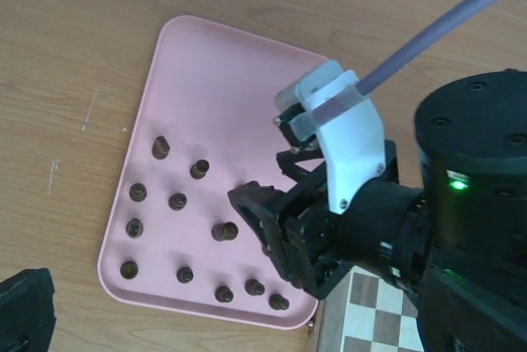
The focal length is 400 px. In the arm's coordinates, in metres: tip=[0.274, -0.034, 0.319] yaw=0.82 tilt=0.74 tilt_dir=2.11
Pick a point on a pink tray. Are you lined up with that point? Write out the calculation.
Pink tray: pixel (215, 78)
Spot straight below the gripper: (158, 270)
Error right in the picture ~ 0.053 m
Error up in the picture ~ 0.205 m
Picture right, in the arm's axes = (cos(yaw), sin(yaw)) = (cos(0.82), sin(0.82)) = (0.682, 0.731)
Picture up, in the arm's axes = (-sin(yaw), cos(yaw)) = (-0.731, 0.682)
Move = error right * picture right + error up * picture up = 0.053 * (0.682, 0.731) + 0.205 * (-0.731, 0.682) = (-0.114, 0.179) m
Goal = tip + move = (0.274, -0.034) + (-0.114, 0.179) = (0.160, 0.145) m
Length of the move = sqrt((-0.114)**2 + 0.179**2) = 0.212 m
Lined up (within 0.02 m)? 0.212 >= 0.02, so no
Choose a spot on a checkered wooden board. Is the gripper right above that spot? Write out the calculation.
Checkered wooden board: pixel (382, 351)
Spot straight below the gripper: (158, 270)
Error right in the picture ~ 0.222 m
Error up in the picture ~ -0.079 m
Picture right, in the arm's axes = (cos(yaw), sin(yaw)) = (cos(0.82), sin(0.82)) = (0.682, 0.731)
Picture up, in the arm's axes = (-sin(yaw), cos(yaw)) = (-0.731, 0.682)
Move = error right * picture right + error up * picture up = 0.222 * (0.682, 0.731) + (-0.079) * (-0.731, 0.682) = (0.209, 0.108) m
Goal = tip + move = (0.274, -0.034) + (0.209, 0.108) = (0.483, 0.074) m
Length of the move = sqrt(0.209**2 + 0.108**2) = 0.235 m
Lined up (within 0.02 m)? 0.235 >= 0.02, so no
